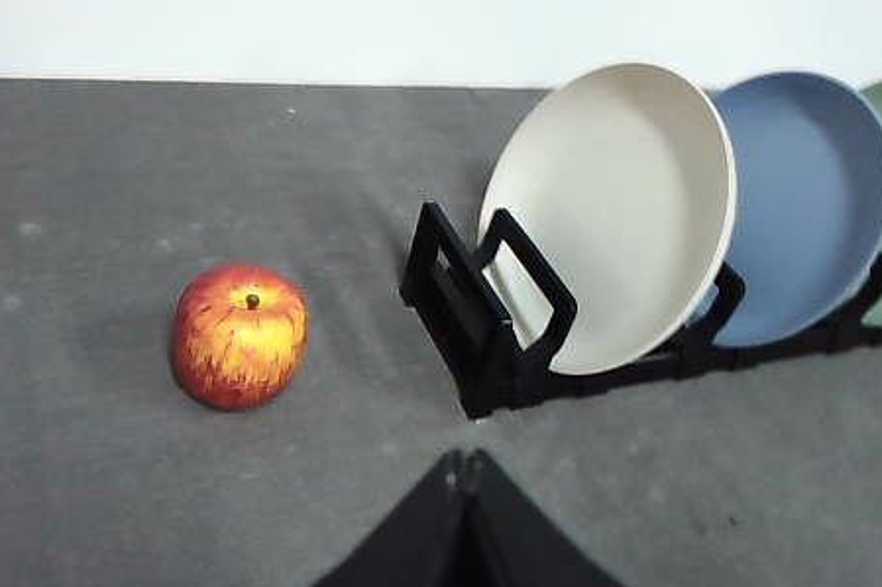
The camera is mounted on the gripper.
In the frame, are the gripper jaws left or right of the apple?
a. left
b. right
b
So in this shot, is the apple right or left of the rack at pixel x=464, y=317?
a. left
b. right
a
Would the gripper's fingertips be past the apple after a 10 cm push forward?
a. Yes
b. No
b
